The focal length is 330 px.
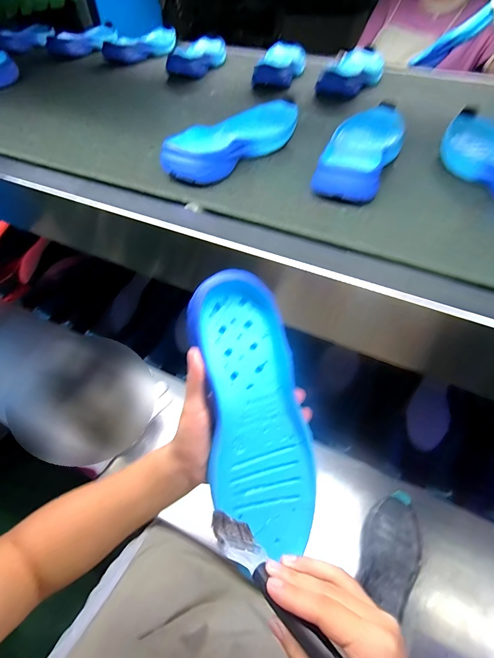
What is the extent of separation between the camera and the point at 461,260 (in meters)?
0.346

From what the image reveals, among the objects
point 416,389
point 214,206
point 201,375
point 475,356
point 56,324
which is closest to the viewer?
point 201,375

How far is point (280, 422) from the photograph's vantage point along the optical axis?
30.1cm

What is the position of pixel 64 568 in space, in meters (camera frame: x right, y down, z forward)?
(-0.162, 0.212, 0.292)

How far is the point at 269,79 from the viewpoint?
0.674 meters

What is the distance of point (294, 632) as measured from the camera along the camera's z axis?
216 mm

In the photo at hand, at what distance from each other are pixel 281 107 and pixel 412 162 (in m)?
0.225

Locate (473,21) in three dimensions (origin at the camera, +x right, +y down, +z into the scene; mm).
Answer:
(519, -704, 755)

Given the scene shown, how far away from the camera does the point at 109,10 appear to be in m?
1.004

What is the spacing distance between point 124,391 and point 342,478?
41.7 centimetres

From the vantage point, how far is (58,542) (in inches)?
11.18

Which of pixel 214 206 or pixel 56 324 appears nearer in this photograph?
pixel 214 206

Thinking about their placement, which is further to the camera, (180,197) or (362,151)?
(362,151)

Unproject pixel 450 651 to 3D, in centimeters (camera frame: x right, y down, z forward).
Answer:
(28.0, 44.5, 45.6)

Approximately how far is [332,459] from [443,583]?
0.750ft

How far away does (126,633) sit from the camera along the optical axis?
1.456ft

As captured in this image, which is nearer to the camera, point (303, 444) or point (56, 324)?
point (303, 444)

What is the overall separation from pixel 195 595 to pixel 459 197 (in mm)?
656

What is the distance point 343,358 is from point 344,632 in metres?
0.509

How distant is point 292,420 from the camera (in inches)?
11.83

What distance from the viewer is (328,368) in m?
0.682

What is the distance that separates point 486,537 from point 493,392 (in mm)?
240

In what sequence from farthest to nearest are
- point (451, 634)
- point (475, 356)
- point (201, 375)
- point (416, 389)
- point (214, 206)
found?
point (416, 389)
point (475, 356)
point (451, 634)
point (214, 206)
point (201, 375)
